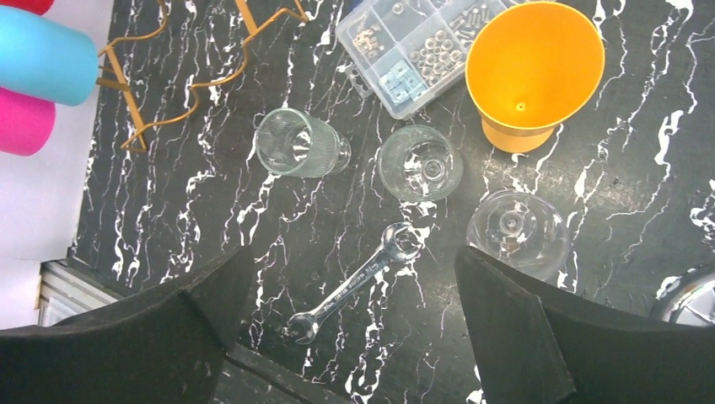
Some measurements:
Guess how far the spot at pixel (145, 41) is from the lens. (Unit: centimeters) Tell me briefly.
Around 59.2 cm.

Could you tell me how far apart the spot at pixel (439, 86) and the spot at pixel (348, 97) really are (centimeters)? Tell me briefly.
Around 12.6 cm.

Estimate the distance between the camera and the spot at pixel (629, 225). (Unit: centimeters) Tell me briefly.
It's about 35.7 cm away.

